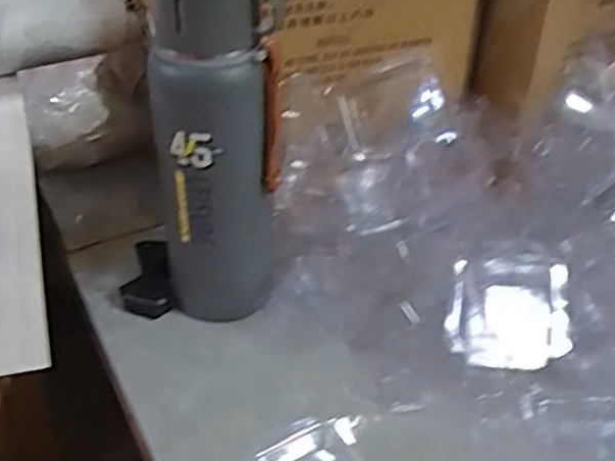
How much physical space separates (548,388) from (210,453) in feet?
0.752

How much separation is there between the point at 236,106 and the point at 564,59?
34.8 cm

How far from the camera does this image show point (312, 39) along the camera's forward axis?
1.948 feet

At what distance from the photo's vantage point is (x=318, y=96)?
63.6 centimetres

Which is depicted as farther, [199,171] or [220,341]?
[220,341]

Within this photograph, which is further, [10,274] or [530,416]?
[10,274]

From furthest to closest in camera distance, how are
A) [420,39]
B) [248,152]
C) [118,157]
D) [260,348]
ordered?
[118,157], [420,39], [260,348], [248,152]

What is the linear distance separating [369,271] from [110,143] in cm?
33.1

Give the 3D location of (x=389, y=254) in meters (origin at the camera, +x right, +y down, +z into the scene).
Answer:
(0.064, 0.019, 0.570)

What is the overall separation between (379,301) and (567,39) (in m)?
0.295

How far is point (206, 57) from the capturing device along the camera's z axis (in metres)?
0.444

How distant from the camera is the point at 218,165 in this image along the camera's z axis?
18.78 inches

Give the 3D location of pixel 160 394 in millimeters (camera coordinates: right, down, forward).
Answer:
(-105, 116, 509)

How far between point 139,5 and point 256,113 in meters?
0.221

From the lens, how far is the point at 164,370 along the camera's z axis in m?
0.526

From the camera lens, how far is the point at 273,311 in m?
0.563

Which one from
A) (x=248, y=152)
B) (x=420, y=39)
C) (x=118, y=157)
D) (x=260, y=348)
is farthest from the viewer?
(x=118, y=157)

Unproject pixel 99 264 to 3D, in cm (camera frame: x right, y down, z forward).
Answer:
(-18.5, 3.0, 62.7)

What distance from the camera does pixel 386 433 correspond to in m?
0.486

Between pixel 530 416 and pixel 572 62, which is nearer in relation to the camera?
pixel 530 416

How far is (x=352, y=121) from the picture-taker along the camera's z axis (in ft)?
1.946

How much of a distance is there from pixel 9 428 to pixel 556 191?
0.648 metres

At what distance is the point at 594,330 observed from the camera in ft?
1.692
